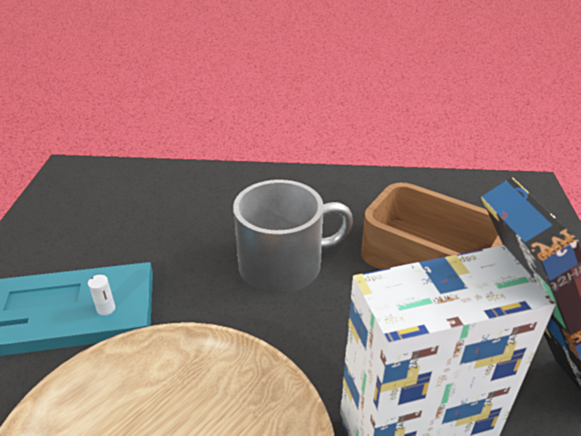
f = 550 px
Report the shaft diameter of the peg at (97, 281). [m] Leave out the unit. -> 0.015
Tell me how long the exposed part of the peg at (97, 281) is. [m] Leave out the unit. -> 0.033
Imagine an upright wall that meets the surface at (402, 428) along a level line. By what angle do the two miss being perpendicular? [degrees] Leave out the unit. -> 90
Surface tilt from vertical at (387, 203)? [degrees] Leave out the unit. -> 1
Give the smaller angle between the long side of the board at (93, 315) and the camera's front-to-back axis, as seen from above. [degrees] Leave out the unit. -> 81
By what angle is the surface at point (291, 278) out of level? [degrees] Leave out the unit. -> 90
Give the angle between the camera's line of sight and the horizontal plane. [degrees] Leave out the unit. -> 38
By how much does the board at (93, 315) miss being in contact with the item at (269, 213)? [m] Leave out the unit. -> 0.083
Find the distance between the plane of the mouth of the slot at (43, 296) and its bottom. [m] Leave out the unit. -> 0.003
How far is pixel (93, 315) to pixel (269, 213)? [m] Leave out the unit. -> 0.188
